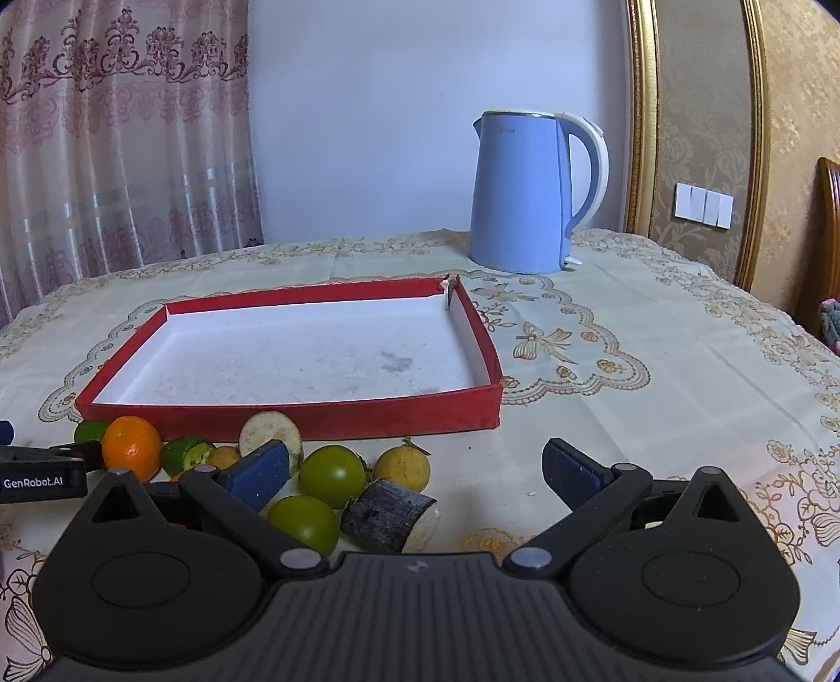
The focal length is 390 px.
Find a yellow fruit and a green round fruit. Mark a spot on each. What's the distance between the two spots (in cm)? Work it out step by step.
Yellow fruit: at (401, 468), depth ~ 19.6 cm
Green round fruit: at (332, 471), depth ~ 18.8 cm
Difference in the image plane ~ 3.5 cm
Depth difference = 19.6 - 18.8 = 0.8 cm
Straight-line distance = sqrt(difference in the image plane**2 + depth difference**2) = sqrt(3.5**2 + 0.8**2) = 3.6 cm
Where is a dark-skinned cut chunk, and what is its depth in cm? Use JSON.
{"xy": [389, 517], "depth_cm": 15.6}
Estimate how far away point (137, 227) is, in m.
0.87
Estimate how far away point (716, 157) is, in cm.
68.6
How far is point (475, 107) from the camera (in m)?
0.96
